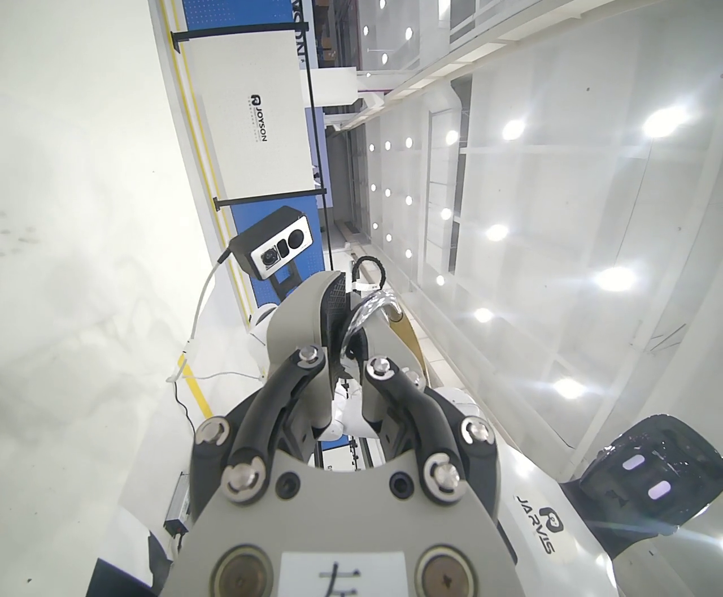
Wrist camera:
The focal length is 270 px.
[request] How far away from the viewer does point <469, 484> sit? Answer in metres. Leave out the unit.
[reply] 0.064
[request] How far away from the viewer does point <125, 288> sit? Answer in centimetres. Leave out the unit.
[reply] 31.8
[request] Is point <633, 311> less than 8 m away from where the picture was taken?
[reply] yes
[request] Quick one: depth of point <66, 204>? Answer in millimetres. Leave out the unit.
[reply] 235
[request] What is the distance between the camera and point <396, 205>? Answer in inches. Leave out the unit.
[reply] 300.2
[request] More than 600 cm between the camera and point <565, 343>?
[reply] no
